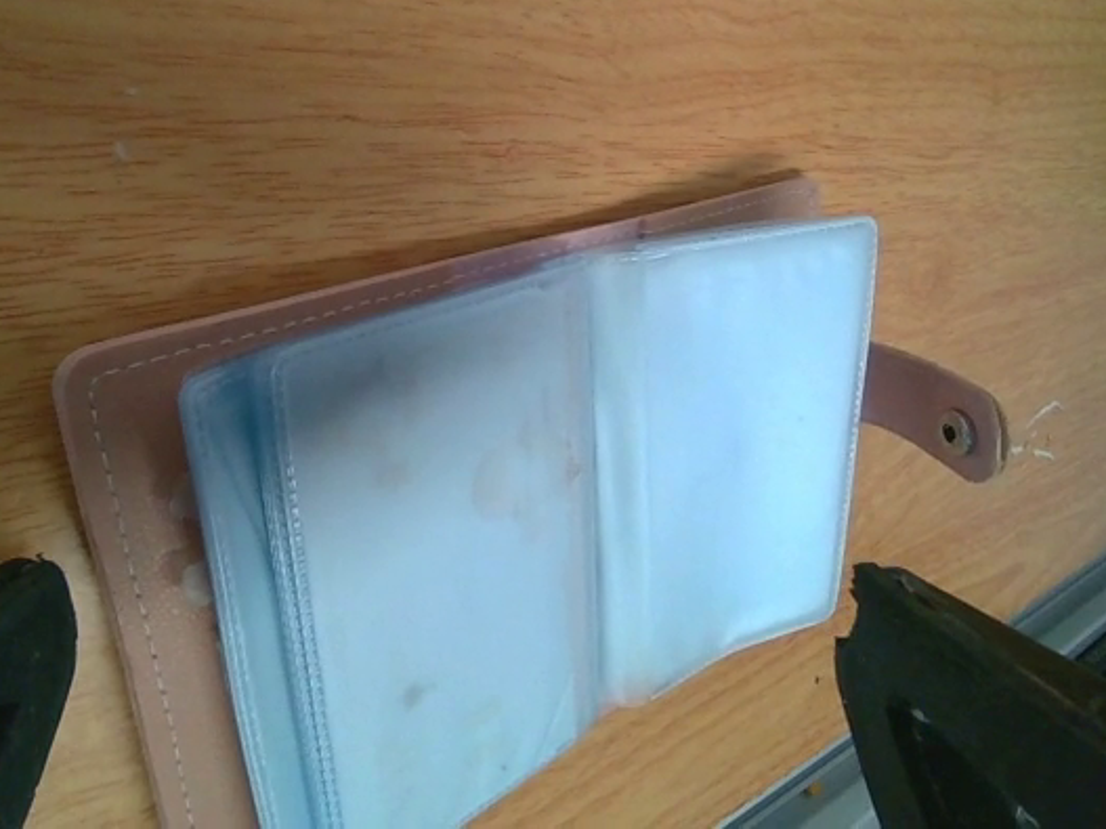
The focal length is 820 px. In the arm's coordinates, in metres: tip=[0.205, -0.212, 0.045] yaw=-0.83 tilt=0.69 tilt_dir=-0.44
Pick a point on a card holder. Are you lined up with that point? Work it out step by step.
Card holder: pixel (504, 504)
Going straight down, the gripper lands at: (347, 531)
Offset right in the picture: about 0.028 m
Offset up in the picture: about -0.004 m
Picture right, in the arm's axes = (cos(yaw), sin(yaw)) = (cos(-0.83), sin(-0.83)) = (0.675, -0.738)
Picture up, in the arm's axes = (-sin(yaw), cos(yaw)) = (0.738, 0.675)
Move = offset right * picture right + offset up * picture up = 0.028 * (0.675, -0.738) + (-0.004) * (0.738, 0.675) = (0.016, -0.023) m
New position = tip + move = (0.205, -0.212) + (0.016, -0.023) = (0.221, -0.235) m
Distance to move = sqrt(0.016^2 + (-0.023)^2) = 0.028 m
Lined up (within 0.02 m)? 0.028 >= 0.02, so no
